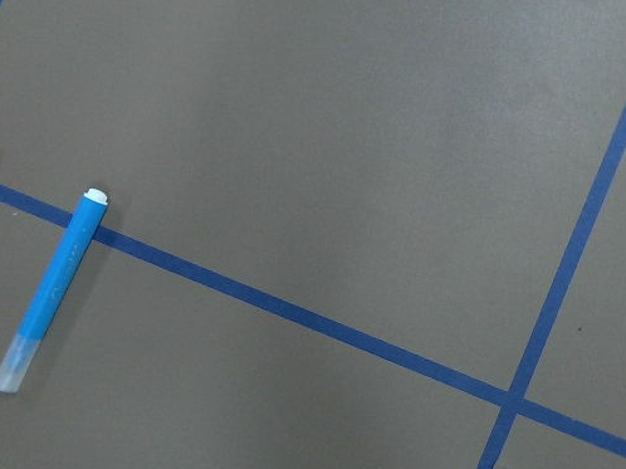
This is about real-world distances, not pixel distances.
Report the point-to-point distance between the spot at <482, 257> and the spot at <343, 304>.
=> Approximately 0.090 m.
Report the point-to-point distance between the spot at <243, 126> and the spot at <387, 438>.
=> Approximately 0.212 m.
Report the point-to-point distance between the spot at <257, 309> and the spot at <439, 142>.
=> Approximately 0.153 m.
